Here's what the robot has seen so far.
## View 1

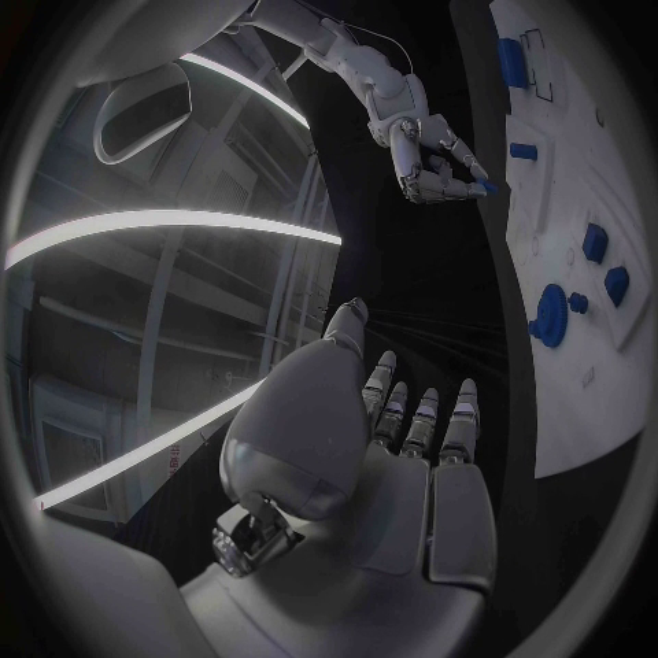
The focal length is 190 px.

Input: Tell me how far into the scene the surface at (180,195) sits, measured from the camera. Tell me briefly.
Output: About 1.69 meters.
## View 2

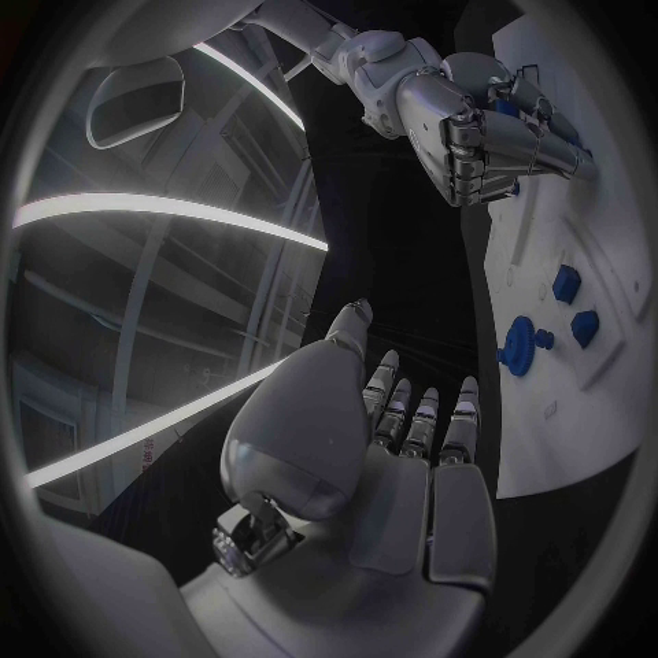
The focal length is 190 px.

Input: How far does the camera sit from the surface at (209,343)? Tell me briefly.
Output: Roughly 2.01 meters from the viewpoint.
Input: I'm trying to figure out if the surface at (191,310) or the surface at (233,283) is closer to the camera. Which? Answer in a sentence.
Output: The surface at (191,310) is closer to the camera.
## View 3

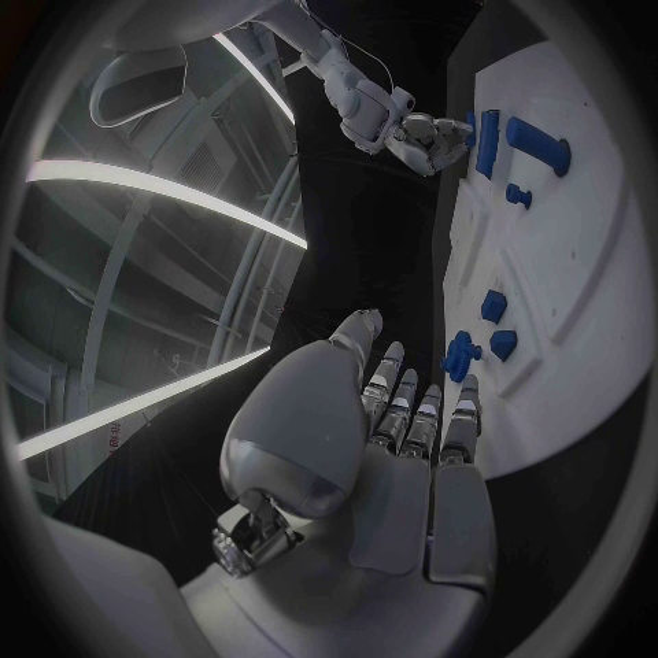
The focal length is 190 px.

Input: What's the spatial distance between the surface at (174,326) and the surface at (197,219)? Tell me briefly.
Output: Best guess: 1.05 meters.
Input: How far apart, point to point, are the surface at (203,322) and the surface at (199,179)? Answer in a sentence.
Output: It comes to 1.59 meters.
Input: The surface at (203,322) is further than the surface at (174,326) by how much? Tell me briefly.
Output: by 0.29 meters
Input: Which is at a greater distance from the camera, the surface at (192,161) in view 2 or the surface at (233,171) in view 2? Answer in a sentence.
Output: The surface at (233,171) in view 2 is farther.
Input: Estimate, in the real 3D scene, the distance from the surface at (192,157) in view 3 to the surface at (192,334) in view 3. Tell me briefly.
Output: Close to 1.90 meters.
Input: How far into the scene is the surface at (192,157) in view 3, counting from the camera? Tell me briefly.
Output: Around 1.65 meters.
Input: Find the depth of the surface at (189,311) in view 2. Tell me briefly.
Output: Roughly 1.79 meters from the viewpoint.
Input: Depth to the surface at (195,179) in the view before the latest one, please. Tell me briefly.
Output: Depth: 1.78 meters.
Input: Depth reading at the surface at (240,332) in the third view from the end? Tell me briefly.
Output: 2.23 meters, roughly.
